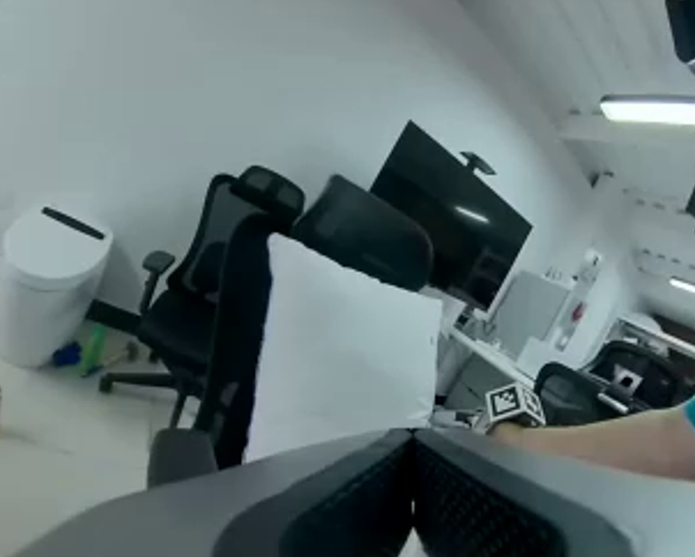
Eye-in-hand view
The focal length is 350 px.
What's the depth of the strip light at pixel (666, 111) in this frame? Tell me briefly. Estimated at 1.25 metres.
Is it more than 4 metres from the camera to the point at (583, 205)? No.
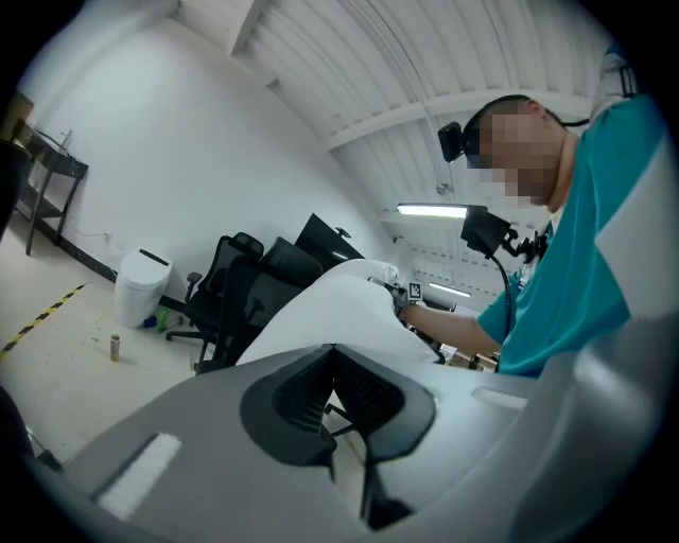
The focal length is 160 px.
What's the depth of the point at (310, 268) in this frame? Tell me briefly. Estimated at 0.78 metres.
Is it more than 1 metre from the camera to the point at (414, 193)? Yes.
